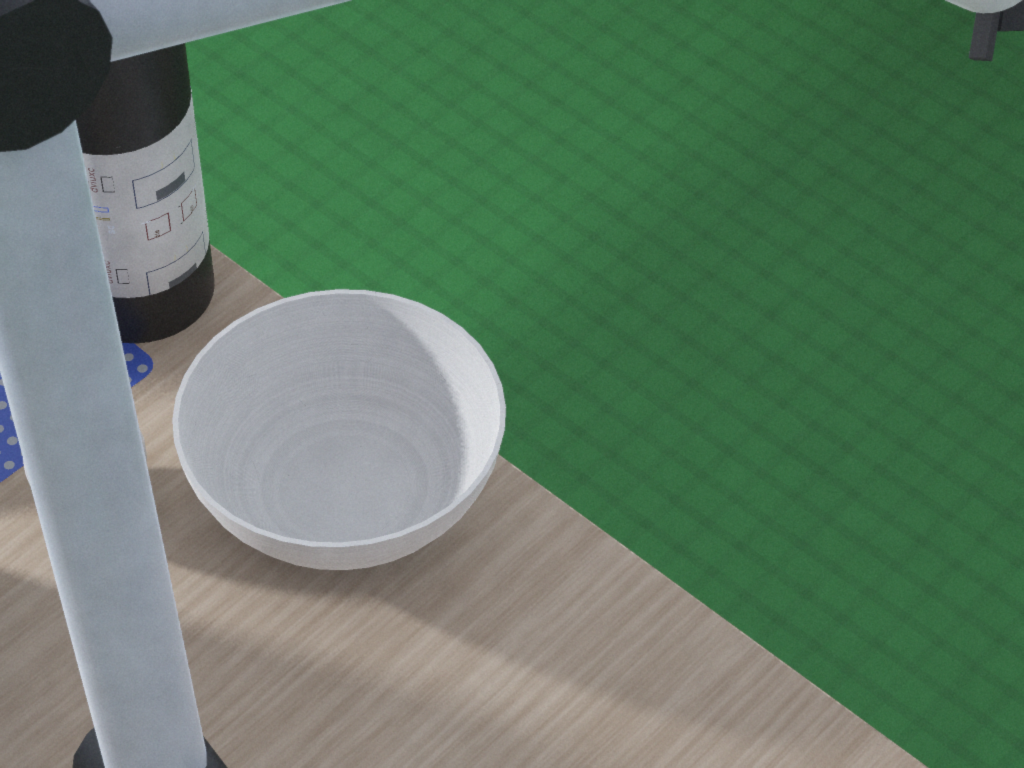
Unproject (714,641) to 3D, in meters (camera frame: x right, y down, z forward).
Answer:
(0.108, 0.137, 1.447)

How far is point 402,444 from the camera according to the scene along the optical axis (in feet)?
5.006

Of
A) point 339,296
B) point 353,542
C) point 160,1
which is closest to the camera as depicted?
point 160,1

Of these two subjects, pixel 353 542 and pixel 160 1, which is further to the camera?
pixel 353 542

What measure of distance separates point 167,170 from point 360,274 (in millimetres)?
1252

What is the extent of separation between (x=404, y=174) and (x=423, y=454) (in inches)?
52.69

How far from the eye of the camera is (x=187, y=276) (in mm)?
1560

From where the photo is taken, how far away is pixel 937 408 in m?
2.629

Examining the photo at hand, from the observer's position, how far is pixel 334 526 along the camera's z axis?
4.892 feet

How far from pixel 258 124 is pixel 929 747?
1.001m

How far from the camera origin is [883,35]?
2.968 m

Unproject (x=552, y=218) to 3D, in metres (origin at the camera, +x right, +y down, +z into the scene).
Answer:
(0.042, -0.170, 2.791)

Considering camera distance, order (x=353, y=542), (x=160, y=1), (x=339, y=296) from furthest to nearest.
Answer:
(x=339, y=296), (x=353, y=542), (x=160, y=1)

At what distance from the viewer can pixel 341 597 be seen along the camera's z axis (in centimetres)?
146.5

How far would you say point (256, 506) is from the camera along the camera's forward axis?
1.494m

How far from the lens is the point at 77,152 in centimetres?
90.9

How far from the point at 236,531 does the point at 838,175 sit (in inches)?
59.78

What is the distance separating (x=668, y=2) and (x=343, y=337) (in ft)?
5.073

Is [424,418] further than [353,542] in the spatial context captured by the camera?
Yes

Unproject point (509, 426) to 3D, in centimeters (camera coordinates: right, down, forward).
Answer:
(-0.2, 4.1, 261.4)

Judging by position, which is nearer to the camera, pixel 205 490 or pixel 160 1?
pixel 160 1

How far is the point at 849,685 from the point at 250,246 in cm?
77.8

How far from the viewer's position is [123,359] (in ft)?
3.289
